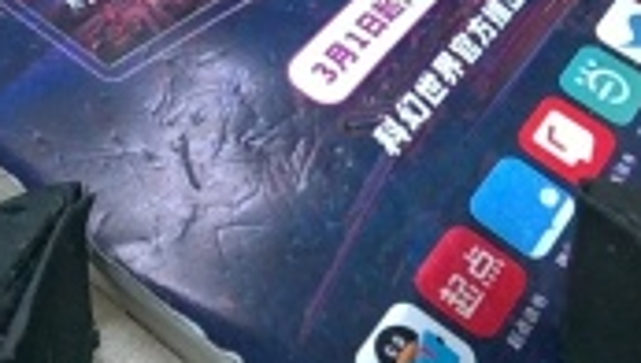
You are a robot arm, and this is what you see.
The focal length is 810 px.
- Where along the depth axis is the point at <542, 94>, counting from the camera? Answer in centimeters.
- Roughly 11.5 centimeters
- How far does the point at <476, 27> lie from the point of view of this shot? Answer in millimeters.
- Roughly 120 millimeters
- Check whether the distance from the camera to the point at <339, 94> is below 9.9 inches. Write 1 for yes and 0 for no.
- 1
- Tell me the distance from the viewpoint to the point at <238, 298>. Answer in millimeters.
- Roughly 91 millimeters
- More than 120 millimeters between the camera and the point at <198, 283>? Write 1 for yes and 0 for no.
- 0
